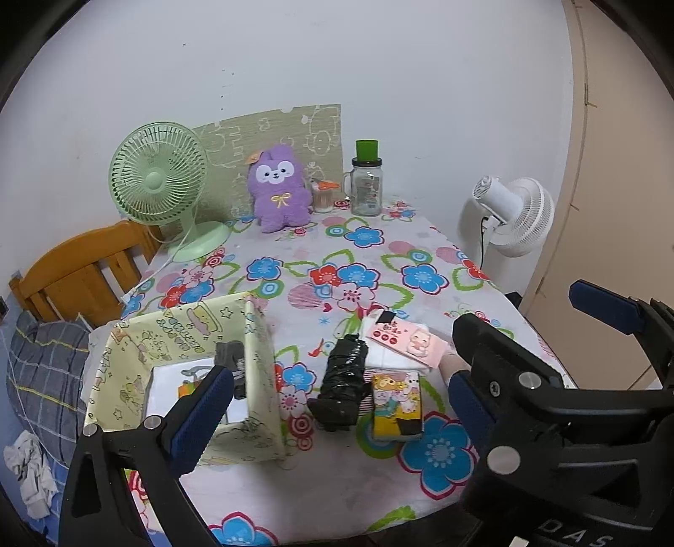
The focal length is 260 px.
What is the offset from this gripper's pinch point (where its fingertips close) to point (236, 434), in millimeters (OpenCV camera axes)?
(-75, 68, 29)

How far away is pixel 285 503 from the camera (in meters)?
0.184

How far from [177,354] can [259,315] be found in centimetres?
13.8

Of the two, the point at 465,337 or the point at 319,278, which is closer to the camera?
the point at 465,337

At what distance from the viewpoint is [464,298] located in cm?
38.4

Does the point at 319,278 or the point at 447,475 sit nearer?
the point at 447,475

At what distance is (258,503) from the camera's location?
0.182 m

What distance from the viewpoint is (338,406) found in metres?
0.233

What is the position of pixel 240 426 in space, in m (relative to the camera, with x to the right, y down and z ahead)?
(-0.070, 0.094, 0.158)

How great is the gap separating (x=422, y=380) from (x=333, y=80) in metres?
0.697

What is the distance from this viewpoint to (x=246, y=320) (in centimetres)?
23.8

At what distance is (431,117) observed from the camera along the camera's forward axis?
1.995ft

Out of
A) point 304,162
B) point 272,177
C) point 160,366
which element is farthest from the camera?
point 304,162

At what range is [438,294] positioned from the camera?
39.5cm

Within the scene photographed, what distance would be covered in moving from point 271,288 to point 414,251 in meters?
0.279

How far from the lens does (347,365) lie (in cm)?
27.2

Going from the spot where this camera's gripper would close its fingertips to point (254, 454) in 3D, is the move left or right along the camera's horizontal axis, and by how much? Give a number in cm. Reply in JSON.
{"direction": "left", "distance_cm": 7.7}

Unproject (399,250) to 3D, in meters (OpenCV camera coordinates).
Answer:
(0.118, -0.086, 0.497)

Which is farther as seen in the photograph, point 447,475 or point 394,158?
point 394,158

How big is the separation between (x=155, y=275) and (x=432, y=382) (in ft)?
1.947

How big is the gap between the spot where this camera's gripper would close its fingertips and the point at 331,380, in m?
0.146

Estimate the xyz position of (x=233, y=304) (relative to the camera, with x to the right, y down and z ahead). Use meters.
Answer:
(-0.116, 0.011, 0.268)

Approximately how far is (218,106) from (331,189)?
381 mm

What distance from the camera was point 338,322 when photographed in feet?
1.187

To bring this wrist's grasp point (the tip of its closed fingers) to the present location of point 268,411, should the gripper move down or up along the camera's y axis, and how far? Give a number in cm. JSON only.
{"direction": "down", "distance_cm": 6.3}

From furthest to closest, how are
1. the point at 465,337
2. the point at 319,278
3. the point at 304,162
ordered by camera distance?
the point at 304,162 > the point at 319,278 > the point at 465,337

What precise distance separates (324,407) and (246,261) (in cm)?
36.3
